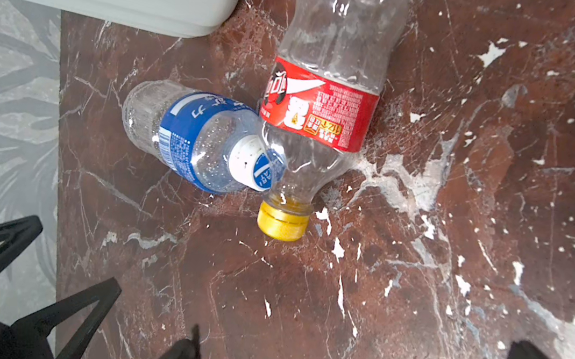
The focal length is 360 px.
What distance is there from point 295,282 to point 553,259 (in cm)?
16.6

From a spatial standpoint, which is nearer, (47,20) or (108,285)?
(108,285)

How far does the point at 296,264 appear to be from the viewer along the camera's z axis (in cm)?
26.7

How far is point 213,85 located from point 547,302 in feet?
0.99

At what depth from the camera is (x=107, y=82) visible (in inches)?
21.05

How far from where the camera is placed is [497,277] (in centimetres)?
16.5

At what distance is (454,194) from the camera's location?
180 millimetres

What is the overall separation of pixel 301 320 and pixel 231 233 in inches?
3.80

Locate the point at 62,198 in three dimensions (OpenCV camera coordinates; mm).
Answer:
(-352, 25, 657)

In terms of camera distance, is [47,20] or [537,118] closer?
[537,118]

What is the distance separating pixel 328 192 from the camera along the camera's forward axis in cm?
24.4

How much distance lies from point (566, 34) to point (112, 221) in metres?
0.51

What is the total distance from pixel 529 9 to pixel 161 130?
239mm

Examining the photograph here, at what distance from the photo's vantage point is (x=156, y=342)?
416mm

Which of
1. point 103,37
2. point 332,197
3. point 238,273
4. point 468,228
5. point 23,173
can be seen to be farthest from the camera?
point 23,173

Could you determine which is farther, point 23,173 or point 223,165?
point 23,173

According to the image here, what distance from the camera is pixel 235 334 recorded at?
1.042 ft

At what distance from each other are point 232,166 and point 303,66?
8.7 centimetres

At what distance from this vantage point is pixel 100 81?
55.2 cm

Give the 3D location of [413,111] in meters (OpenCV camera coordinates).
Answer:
(0.072, -0.036, 0.197)

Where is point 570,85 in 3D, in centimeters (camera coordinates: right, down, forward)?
(12.5, -3.8, 14.0)

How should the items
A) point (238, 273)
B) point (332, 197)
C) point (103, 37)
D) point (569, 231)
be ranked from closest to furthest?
point (569, 231) → point (332, 197) → point (238, 273) → point (103, 37)

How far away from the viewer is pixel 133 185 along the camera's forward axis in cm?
46.6
